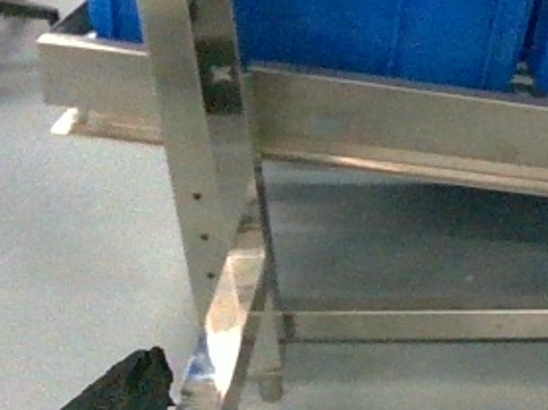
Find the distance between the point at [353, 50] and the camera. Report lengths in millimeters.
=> roughly 820 millimeters
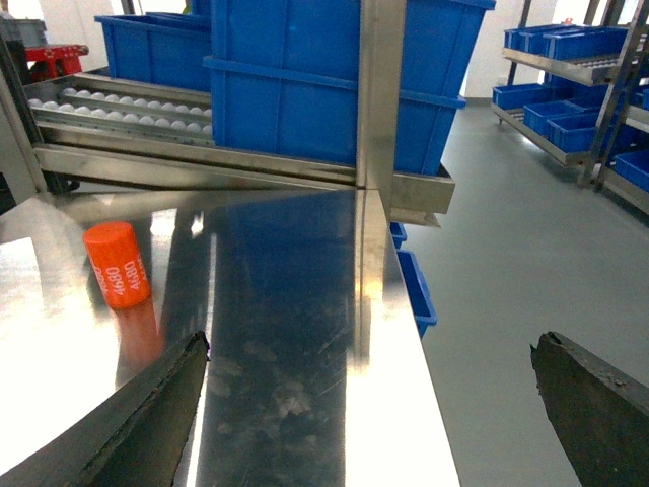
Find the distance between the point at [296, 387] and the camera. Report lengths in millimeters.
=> roughly 346 millimeters
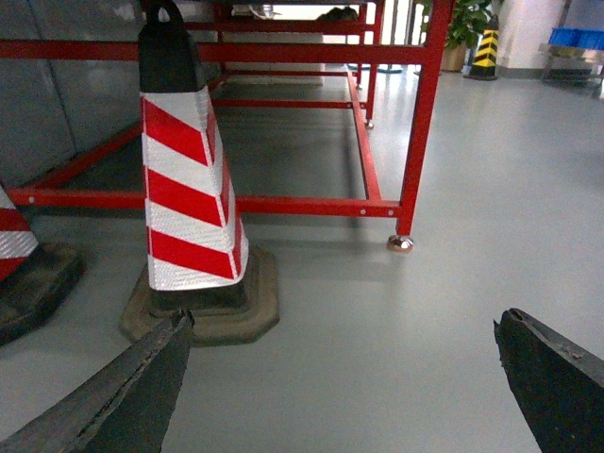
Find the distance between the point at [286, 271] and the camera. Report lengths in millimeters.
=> roughly 1066 millimeters
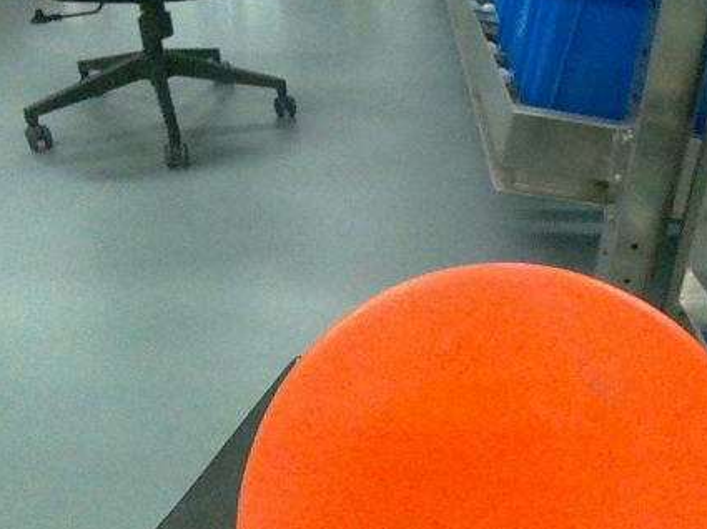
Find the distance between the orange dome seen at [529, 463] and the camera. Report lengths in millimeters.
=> roughly 66 millimeters
